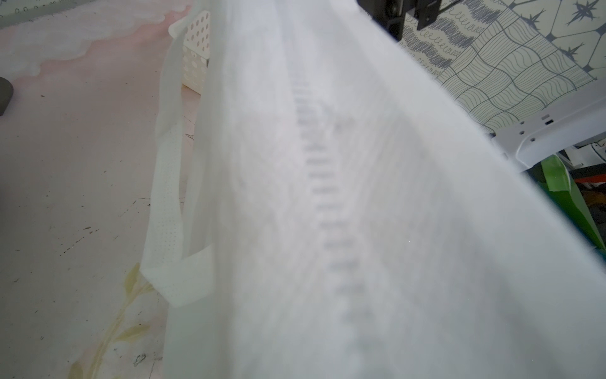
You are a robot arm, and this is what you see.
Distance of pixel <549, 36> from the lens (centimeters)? 47.1 cm
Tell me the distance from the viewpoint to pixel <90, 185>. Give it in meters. 0.246 m
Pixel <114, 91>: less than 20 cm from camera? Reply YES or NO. NO
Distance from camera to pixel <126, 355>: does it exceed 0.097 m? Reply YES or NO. YES
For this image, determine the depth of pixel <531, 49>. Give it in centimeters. 49.4 cm
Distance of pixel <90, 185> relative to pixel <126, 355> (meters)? 0.176 m
